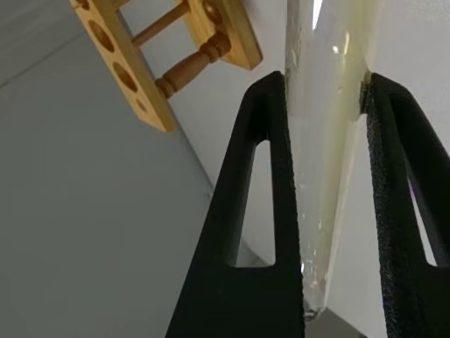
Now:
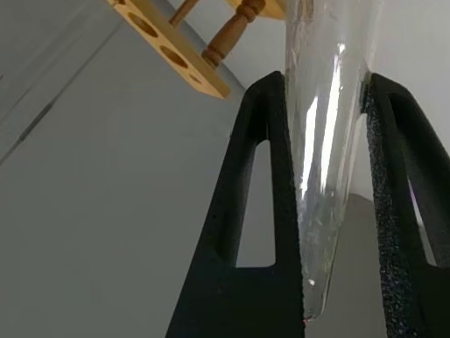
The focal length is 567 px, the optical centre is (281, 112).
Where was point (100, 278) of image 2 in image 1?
out of view
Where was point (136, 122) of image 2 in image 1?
[63, 142]
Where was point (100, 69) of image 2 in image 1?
[39, 79]
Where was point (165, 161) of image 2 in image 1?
[84, 191]
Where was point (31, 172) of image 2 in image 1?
out of view
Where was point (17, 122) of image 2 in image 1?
out of view
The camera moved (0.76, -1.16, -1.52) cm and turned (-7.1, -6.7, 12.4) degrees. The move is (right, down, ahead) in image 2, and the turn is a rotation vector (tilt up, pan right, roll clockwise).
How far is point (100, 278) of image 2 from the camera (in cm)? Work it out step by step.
Match in image 1: out of view, so can't triangulate
Estimated depth ≈ 61.7 cm
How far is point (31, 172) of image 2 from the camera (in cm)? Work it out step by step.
Match in image 1: out of view, so can't triangulate
Estimated depth ≈ 54.6 cm
